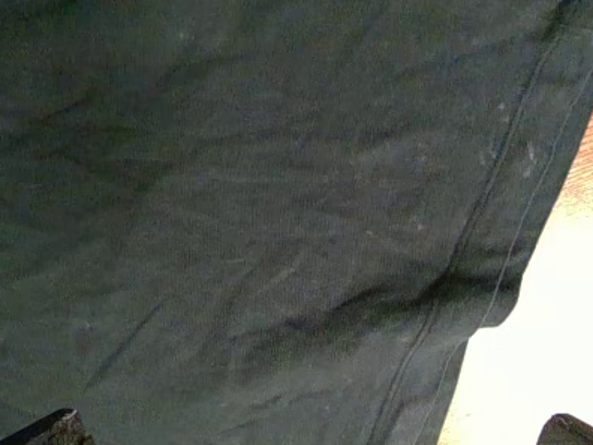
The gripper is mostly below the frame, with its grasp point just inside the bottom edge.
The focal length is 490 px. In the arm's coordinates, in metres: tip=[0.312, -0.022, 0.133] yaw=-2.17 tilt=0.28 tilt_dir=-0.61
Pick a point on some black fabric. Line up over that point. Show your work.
Black fabric: at (198, 194)
Where the gripper would land: (312, 288)
Gap right in the image ≈ -0.054 m
Gap up in the image ≈ 0.044 m
Image right, in the arm's axes = (cos(yaw), sin(yaw)) = (cos(-2.17), sin(-2.17)) = (-0.564, -0.826)
Image up, in the arm's axes = (-sin(yaw), cos(yaw)) = (0.826, -0.564)
Move = gap right · image right + gap up · image up = -0.054 · (-0.564, -0.826) + 0.044 · (0.826, -0.564) = (0.067, 0.020) m
Target = tip + move = (0.312, -0.022) + (0.067, 0.020) = (0.379, -0.002) m
Length of the move = √(0.067² + 0.020²) = 0.070 m
Already lined up (within 0.02 m)? 0.070 ≥ 0.02, so no
